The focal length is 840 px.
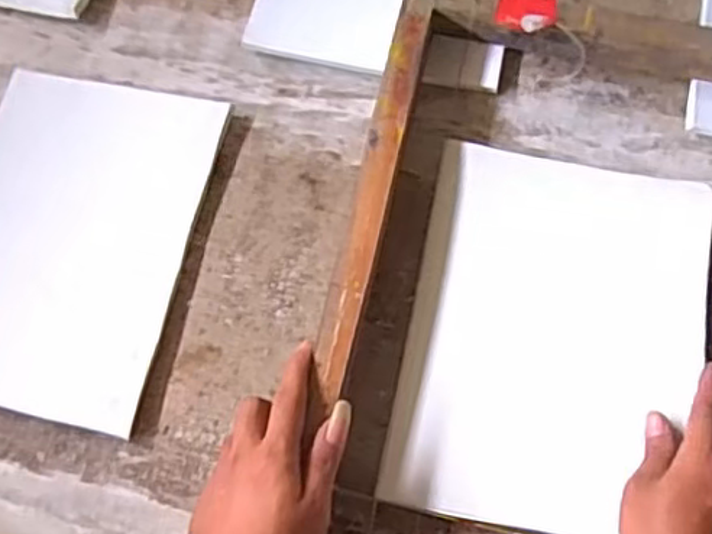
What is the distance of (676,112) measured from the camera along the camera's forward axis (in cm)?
66.5

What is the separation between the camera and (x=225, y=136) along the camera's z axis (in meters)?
0.68

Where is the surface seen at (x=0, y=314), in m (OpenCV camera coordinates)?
(-0.266, 0.032, 0.647)

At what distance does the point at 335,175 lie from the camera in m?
0.67

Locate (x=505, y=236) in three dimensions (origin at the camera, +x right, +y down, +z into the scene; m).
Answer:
(0.117, -0.026, 0.646)

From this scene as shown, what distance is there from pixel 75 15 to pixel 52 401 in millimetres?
333

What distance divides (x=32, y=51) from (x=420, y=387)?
439 mm

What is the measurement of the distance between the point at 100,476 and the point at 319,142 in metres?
0.30

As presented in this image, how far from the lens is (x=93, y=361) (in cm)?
63.7

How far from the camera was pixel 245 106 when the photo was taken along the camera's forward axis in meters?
0.69

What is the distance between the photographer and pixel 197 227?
667mm

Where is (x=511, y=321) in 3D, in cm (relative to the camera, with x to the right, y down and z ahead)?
(11.7, 3.8, 62.8)

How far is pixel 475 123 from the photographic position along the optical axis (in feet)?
2.21

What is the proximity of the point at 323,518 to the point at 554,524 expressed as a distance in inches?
6.16

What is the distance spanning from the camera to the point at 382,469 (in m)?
0.60

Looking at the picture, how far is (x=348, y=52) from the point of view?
69.9 centimetres
